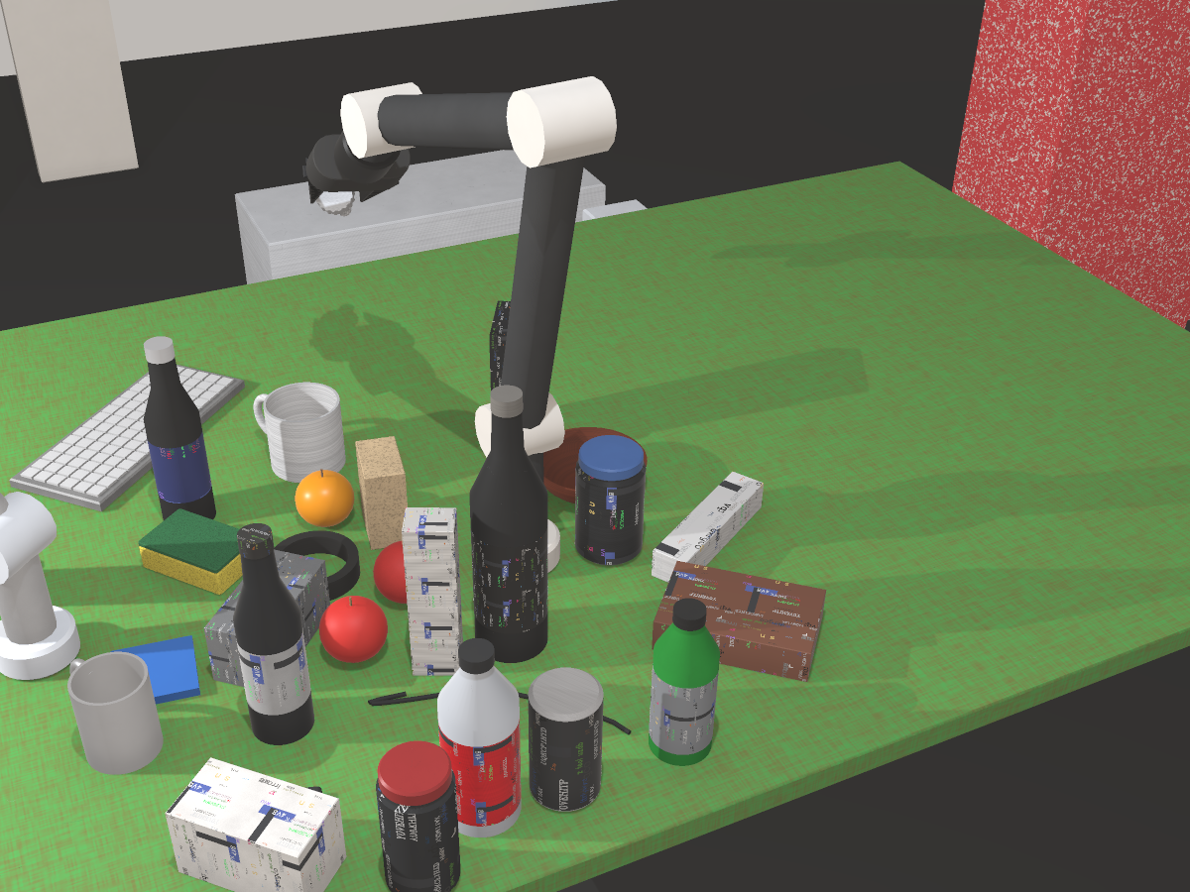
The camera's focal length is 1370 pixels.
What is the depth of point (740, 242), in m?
2.230
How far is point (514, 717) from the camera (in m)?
1.157
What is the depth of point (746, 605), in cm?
142.1
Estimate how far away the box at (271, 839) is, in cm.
115.0
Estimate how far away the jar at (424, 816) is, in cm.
109.3
